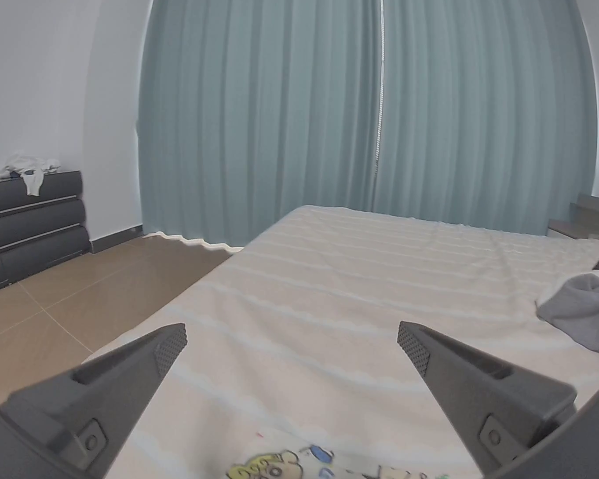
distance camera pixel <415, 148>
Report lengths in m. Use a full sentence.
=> The estimated depth of pixel <415, 148> from the camera is 1.068 meters.
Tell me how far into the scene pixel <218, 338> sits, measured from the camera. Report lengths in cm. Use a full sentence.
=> Pixel <218, 338> appears at a camera distance of 25.7 centimeters.
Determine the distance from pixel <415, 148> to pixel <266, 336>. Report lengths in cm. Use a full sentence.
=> The distance of pixel <415, 148> from pixel <266, 336> is about 119.0 centimeters.
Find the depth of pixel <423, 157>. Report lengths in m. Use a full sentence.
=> Pixel <423, 157> sits 1.074 meters from the camera.
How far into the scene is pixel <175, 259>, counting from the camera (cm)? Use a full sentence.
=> The camera sees pixel <175, 259> at a depth of 134.3 centimeters.
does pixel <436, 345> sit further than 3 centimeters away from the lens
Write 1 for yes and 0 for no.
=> 1
